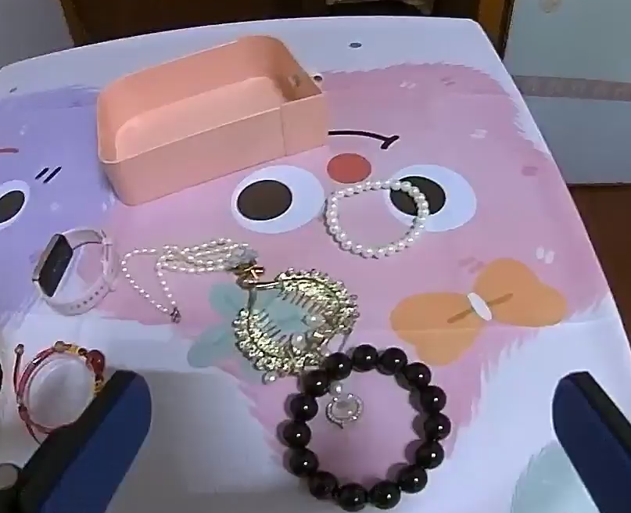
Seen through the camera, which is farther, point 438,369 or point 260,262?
point 260,262

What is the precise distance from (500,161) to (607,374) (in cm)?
19.1

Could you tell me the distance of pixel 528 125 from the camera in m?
0.384

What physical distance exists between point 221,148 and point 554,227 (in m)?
0.251

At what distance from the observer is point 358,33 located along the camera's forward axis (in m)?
0.499

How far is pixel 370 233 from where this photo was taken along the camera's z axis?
0.322m

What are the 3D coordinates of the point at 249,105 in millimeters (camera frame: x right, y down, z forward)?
(-62, -137, 421)

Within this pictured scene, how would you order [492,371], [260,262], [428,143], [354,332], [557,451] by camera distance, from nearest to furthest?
1. [557,451]
2. [492,371]
3. [354,332]
4. [260,262]
5. [428,143]

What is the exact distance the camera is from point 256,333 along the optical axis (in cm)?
27.6

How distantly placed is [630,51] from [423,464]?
1089mm

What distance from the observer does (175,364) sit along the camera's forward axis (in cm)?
27.0

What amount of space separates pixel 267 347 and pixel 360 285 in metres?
0.071

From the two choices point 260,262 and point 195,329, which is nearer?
point 195,329

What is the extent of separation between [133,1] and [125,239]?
1438 mm

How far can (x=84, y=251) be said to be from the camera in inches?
12.99

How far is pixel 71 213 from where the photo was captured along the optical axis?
14.03 inches

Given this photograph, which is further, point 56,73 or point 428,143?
point 56,73

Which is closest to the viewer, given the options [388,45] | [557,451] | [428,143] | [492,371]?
[557,451]

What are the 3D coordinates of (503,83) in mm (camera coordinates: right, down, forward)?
(187, -173, 431)

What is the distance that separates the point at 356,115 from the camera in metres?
0.405

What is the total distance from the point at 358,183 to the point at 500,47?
0.737 meters

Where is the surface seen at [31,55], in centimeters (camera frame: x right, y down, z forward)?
(-91.2, -61.5, 122.3)

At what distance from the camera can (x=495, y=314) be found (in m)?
0.275
